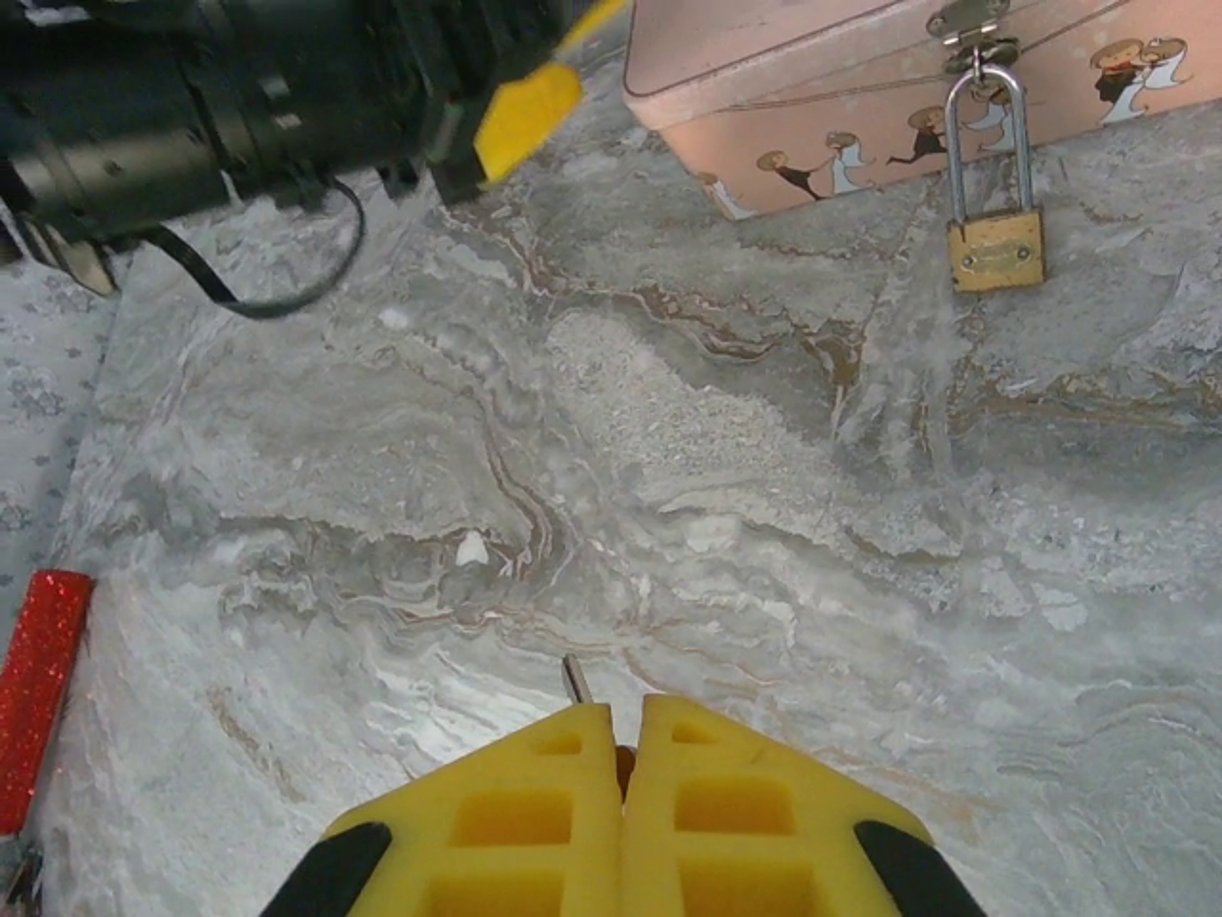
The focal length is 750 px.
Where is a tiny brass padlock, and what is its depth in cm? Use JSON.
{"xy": [995, 247], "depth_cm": 25.7}
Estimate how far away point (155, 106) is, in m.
0.20
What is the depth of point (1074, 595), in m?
0.23
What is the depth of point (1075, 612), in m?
0.23
